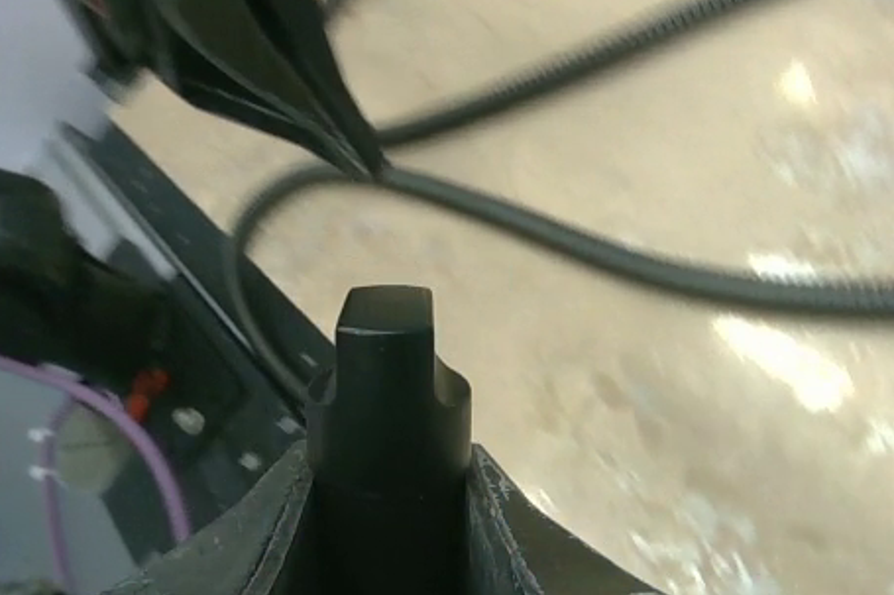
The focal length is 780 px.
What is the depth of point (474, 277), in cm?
36.8
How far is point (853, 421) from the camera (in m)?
0.257
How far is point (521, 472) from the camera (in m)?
0.322
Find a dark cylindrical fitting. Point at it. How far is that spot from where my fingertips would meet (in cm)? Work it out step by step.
Where the fingertips would meet: at (391, 460), depth ≈ 14.9 cm
Dark cylindrical fitting: at (390, 413), depth ≈ 10.8 cm
Forward = object depth - fingertip depth = 10.8 - 14.9 = -4.1 cm
Right of the fingertips ≈ 0.0 cm
Down from the fingertips ≈ -1.2 cm
Straight-line distance = √(forward² + right² + down²) = √((-4.1)² + 0.0² + (-1.2)²) = 4.3 cm
